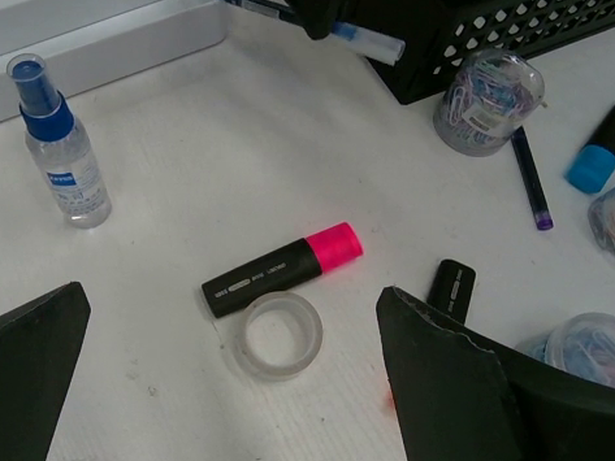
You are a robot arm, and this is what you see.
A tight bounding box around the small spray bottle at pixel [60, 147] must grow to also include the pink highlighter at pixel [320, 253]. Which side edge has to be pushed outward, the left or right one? right
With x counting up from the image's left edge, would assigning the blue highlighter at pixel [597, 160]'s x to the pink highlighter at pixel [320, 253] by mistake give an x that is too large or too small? too large
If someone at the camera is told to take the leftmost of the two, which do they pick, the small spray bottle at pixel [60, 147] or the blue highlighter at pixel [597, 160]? the small spray bottle
